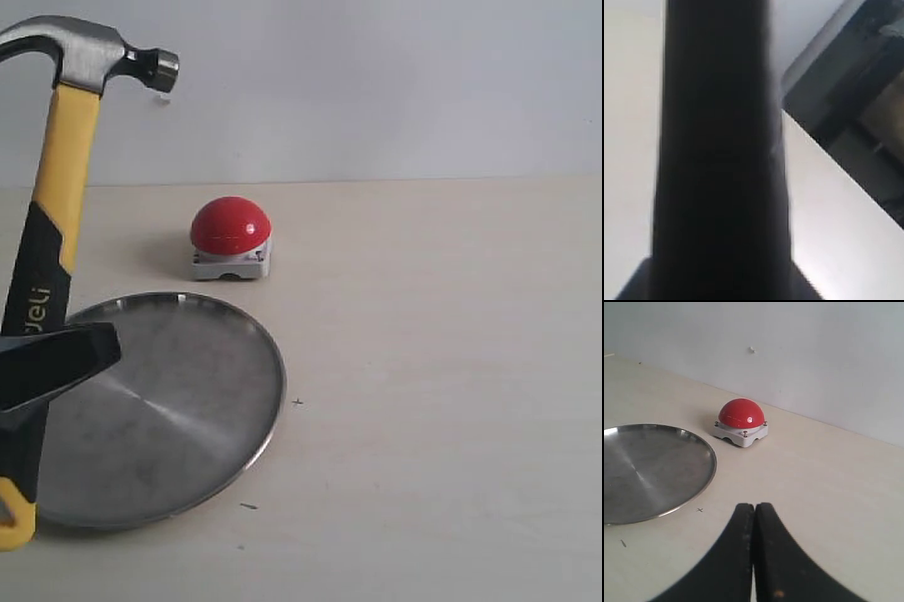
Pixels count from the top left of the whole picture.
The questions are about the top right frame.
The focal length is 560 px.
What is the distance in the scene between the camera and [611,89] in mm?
626

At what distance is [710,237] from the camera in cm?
7.0

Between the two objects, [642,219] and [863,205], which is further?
[863,205]

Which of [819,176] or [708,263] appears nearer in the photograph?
[708,263]

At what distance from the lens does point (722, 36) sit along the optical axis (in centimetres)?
7.1

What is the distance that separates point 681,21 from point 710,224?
2.6cm

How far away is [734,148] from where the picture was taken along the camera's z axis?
0.07 metres

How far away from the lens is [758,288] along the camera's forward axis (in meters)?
0.07

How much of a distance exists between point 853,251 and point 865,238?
0.07 m

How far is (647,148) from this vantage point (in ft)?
1.90

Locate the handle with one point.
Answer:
[715,161]

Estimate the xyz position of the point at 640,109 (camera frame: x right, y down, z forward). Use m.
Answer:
(-0.131, -0.047, 0.636)

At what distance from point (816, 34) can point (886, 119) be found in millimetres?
2025

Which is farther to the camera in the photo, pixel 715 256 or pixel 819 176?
pixel 819 176

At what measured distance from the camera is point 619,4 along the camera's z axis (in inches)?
31.61

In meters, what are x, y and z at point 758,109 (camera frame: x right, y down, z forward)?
(0.001, -0.005, 0.071)

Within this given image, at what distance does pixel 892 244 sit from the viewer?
852 millimetres
